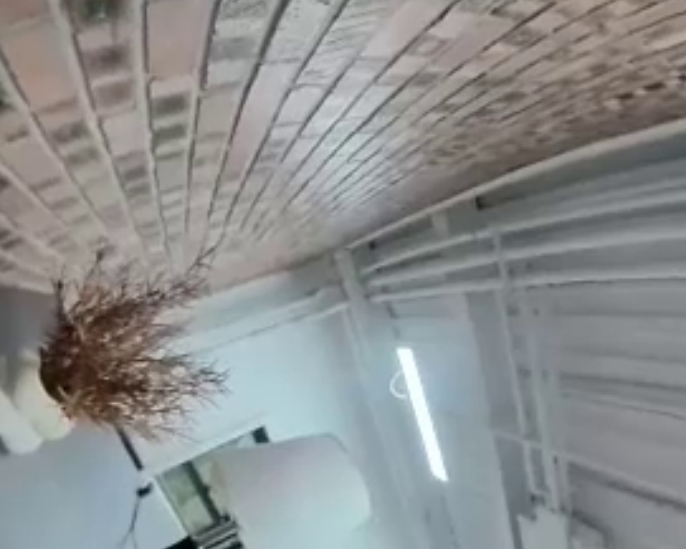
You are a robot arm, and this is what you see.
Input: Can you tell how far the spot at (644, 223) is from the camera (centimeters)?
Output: 126.8 cm
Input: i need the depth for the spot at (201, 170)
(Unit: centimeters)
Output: 73.4 cm
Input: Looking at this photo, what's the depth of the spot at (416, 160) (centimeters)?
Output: 113.4 cm
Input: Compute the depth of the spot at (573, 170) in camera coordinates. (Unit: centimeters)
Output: 194.0 cm
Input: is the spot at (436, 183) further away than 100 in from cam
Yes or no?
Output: no
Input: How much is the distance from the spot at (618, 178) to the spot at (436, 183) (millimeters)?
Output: 1013 mm
